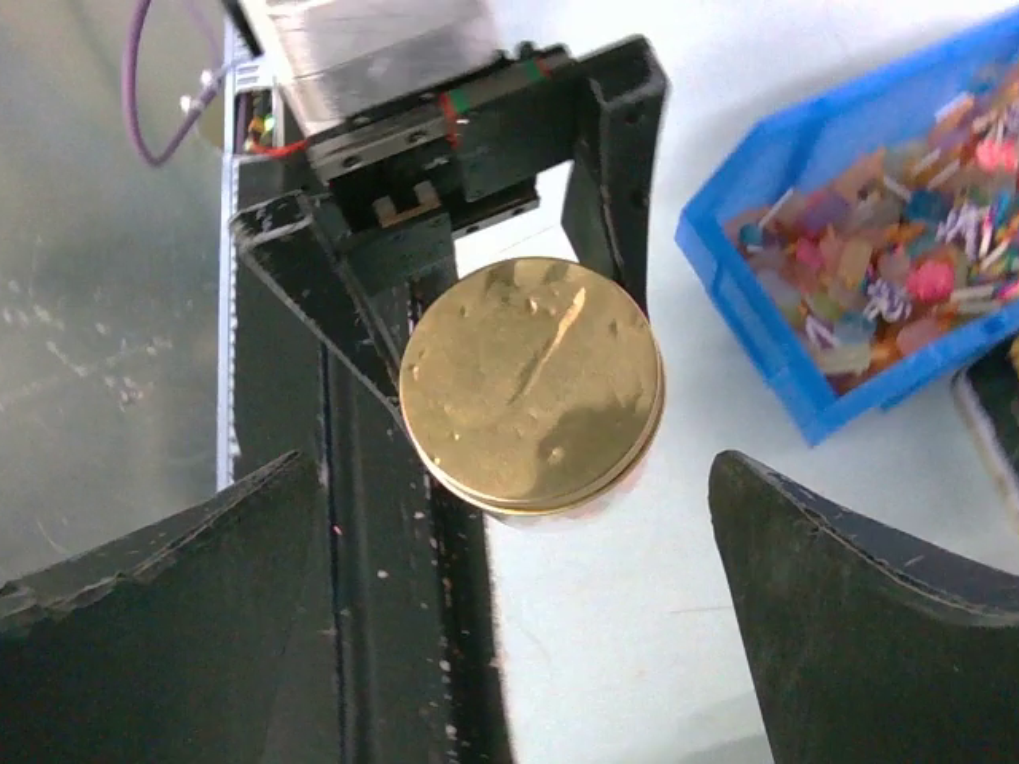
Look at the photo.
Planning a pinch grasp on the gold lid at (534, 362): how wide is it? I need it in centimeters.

8.0 cm

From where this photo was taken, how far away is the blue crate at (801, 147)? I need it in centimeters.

37.5 cm

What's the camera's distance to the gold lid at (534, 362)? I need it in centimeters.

21.3 cm

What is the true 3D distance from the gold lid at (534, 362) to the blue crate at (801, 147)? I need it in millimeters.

253 mm

